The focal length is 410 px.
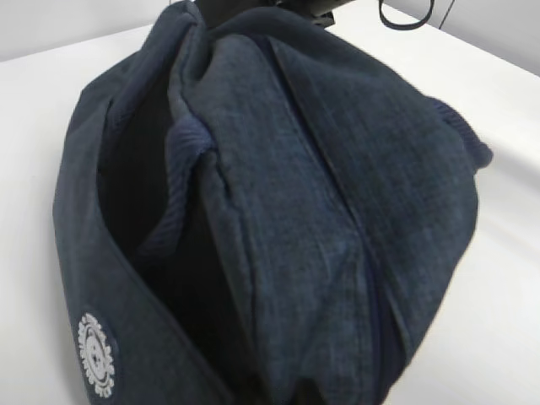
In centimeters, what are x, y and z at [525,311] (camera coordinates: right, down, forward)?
(19.7, 9.5, 32.3)

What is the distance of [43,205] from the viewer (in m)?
0.30

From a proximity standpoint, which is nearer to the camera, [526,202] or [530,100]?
[526,202]

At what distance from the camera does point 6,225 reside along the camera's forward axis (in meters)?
0.28

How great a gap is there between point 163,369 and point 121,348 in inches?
1.04

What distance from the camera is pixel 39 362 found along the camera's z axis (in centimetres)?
22.9

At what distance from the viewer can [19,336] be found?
0.23 meters

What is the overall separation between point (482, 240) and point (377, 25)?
0.40 meters

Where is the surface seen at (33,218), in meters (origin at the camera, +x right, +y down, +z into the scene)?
(-0.164, 0.020, 0.289)

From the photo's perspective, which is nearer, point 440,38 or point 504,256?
point 504,256

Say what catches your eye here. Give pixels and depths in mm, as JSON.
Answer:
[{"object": "white emblem", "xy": [94, 355], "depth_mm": 177}]

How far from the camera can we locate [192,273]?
0.13 m

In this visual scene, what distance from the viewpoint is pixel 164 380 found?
0.14 m

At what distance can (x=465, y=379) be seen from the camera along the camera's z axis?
27.4 centimetres

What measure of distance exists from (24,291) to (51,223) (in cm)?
5.3

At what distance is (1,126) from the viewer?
0.34m

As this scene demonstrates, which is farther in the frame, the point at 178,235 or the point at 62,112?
the point at 62,112

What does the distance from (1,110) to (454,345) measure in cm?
39.9
